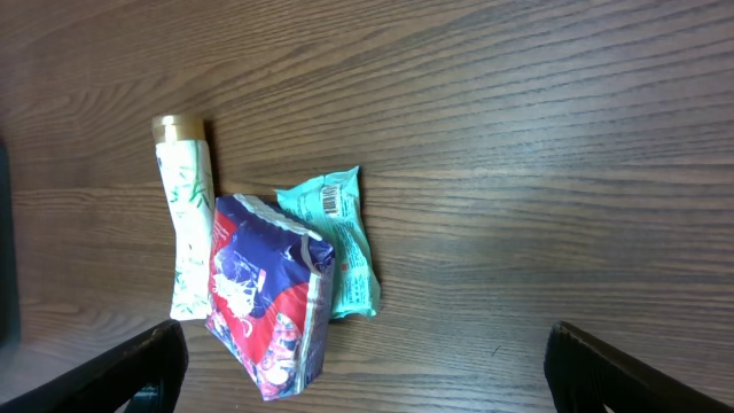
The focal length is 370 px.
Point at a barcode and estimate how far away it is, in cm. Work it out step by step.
Position in the image: (329, 191)
Opposite edges: (330, 186), (330, 215)
Apparent size = 215 - 186 = 29 px
Physical size ≈ 2.4 cm
Distance from the camera = focal length × physical size / apparent size = 370 × 2.4 / 29 = 30.6 cm
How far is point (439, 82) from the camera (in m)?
0.29
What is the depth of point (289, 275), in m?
0.25
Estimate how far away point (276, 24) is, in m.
0.35
